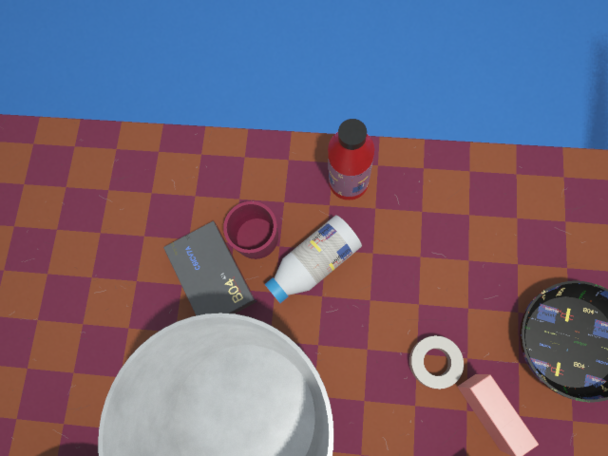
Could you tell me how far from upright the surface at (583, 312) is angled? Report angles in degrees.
roughly 90 degrees
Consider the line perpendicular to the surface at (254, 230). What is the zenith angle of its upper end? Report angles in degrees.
roughly 0 degrees
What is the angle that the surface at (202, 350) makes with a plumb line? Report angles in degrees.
roughly 11 degrees
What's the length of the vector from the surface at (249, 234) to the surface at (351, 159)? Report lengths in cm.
roughly 18cm
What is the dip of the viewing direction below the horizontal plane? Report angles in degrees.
roughly 75 degrees
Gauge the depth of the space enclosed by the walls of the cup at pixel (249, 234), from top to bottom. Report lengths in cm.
roughly 5cm
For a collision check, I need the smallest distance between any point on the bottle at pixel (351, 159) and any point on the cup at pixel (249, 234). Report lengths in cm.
roughly 8cm
